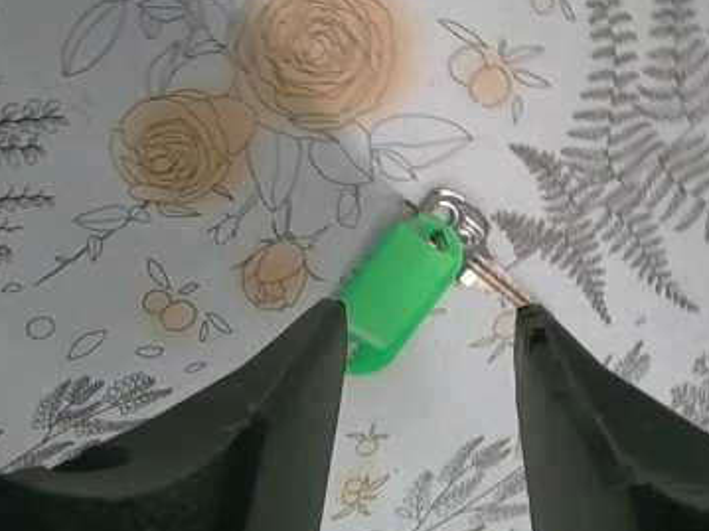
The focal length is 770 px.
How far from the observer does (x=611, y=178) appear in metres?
0.202

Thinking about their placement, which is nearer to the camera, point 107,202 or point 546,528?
point 546,528

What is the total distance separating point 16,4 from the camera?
172 millimetres

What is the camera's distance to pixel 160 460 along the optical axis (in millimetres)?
78

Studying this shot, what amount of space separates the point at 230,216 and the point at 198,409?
0.333 feet

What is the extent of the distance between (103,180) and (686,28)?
0.497 feet

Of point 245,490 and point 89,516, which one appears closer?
point 89,516

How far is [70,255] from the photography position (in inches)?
7.53

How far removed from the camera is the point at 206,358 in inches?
8.04

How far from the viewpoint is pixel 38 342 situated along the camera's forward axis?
197 millimetres

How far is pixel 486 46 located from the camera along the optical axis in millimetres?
186

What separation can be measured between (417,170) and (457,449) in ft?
0.274

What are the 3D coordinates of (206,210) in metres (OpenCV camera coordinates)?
(-0.035, -0.014, 0.191)

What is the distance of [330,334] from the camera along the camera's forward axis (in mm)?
142

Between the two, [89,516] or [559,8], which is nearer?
[89,516]

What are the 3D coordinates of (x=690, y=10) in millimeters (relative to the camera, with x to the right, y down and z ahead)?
(88, -67, 189)

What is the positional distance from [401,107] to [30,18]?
0.279 ft

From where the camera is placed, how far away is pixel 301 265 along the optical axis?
199 mm

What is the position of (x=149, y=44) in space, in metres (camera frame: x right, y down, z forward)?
(-0.046, -0.050, 0.177)

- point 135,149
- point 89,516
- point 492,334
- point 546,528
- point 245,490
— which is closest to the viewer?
point 89,516

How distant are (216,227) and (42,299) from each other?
1.75 inches

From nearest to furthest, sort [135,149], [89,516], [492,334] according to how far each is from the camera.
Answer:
[89,516]
[135,149]
[492,334]

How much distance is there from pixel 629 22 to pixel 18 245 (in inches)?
6.28
